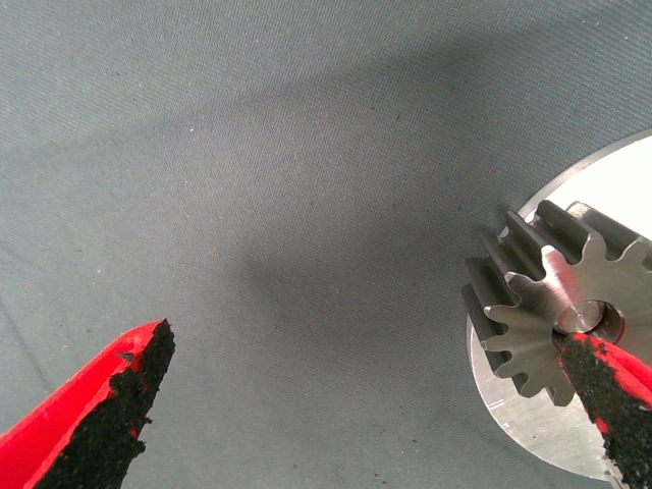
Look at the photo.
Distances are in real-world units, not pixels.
The vector from pixel column 253, row 354 to pixel column 448, row 199 has a length of 0.096 m.
The distance from the camera to pixel column 525, row 46 comes out to 0.113 m.
A string stretched from pixel column 391, row 281 to pixel column 17, row 82 would measure 0.141 m.
Looking through the camera, pixel column 391, row 281 is about 0.143 m away.
The distance between the lens and pixel column 17, row 82 is 0.128 m.
The distance from pixel column 423, row 235 to pixel column 525, row 46 is 0.063 m.
